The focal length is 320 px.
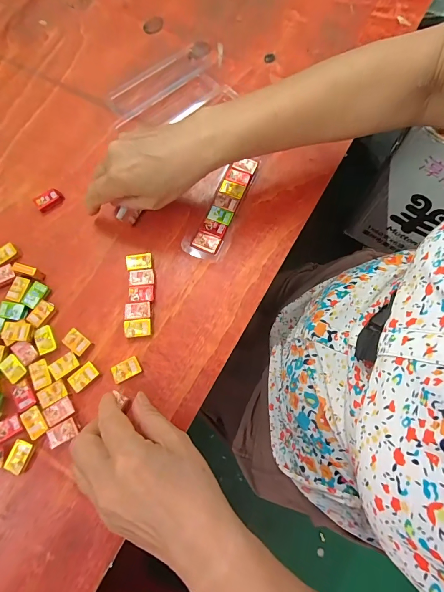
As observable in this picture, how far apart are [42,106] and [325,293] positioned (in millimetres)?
413

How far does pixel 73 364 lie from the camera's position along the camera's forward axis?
29.6 centimetres

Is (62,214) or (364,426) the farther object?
(62,214)

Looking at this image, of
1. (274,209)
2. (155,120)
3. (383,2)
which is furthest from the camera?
(383,2)

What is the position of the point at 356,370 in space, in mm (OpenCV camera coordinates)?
(117, 65, 277)

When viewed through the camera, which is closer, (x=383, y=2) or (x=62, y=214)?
(x=62, y=214)

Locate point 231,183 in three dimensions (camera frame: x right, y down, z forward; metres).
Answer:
(0.010, -0.123, 0.346)

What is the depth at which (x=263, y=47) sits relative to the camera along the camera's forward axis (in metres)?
0.407

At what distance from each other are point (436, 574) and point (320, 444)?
14.3cm

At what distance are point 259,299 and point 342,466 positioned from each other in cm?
17.4

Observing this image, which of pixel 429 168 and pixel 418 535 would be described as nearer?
pixel 418 535

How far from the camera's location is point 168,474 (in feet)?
0.674

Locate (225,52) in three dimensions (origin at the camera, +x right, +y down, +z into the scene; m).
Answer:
(0.004, -0.316, 0.411)

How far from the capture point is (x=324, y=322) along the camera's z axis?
1.060 ft

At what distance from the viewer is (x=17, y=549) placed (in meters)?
0.264

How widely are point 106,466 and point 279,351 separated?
228 mm

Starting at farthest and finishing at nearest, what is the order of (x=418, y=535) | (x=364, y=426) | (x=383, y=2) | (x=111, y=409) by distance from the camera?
(x=383, y=2), (x=111, y=409), (x=364, y=426), (x=418, y=535)

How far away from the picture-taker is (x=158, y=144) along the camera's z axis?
0.266 meters

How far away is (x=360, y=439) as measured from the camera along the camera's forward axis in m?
0.218

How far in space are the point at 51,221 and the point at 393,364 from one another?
35.1 cm

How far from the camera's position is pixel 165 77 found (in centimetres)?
39.7

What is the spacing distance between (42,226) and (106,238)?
7.2cm

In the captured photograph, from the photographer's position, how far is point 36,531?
26.7 centimetres
